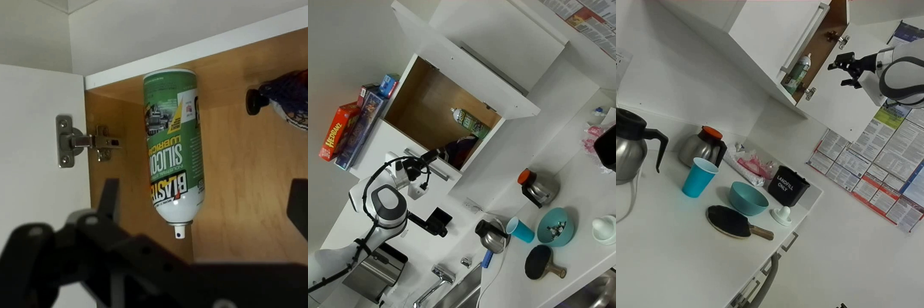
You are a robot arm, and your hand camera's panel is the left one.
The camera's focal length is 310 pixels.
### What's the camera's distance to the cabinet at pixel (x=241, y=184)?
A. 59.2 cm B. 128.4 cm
A

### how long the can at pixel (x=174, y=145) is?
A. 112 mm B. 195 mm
B

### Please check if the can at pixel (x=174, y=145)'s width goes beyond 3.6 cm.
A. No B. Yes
B

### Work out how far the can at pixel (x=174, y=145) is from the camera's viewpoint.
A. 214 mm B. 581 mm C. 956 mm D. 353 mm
D

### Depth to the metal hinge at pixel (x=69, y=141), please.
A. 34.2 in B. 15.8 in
B

